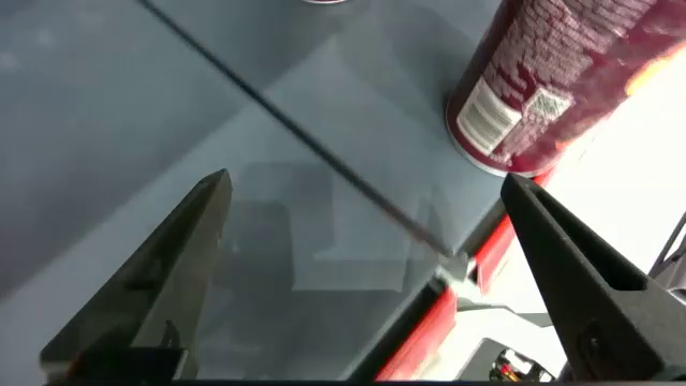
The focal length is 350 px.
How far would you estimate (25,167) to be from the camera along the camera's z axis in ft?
0.620

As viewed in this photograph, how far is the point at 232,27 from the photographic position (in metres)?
0.225

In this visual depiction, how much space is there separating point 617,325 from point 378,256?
4.23 inches

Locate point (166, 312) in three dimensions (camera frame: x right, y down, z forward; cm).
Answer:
(-3.9, 2.6, 7.9)

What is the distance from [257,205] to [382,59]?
116mm

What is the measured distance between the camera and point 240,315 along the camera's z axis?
15.6cm

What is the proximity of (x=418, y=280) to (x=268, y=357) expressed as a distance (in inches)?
3.02

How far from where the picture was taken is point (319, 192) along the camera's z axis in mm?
179

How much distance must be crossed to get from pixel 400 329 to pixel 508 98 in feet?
0.371

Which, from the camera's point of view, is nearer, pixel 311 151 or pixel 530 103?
pixel 530 103

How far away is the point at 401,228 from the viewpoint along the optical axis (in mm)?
177

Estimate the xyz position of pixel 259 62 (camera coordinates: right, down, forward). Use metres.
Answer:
(-0.049, -0.082, 0.213)

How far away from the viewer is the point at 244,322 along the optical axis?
0.155 meters

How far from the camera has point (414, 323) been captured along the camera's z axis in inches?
6.58

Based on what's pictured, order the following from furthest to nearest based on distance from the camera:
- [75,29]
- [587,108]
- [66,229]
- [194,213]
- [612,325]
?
[75,29]
[66,229]
[587,108]
[194,213]
[612,325]

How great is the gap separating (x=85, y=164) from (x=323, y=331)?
15.4cm

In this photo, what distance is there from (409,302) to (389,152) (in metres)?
0.078

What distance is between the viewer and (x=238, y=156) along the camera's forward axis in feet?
0.611

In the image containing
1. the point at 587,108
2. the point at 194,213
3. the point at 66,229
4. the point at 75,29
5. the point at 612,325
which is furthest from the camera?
the point at 75,29

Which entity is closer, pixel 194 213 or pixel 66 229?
pixel 194 213

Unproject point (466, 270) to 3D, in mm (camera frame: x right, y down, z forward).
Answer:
(63, 36, 177)

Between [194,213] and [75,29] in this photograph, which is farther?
[75,29]

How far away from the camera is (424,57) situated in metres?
0.213
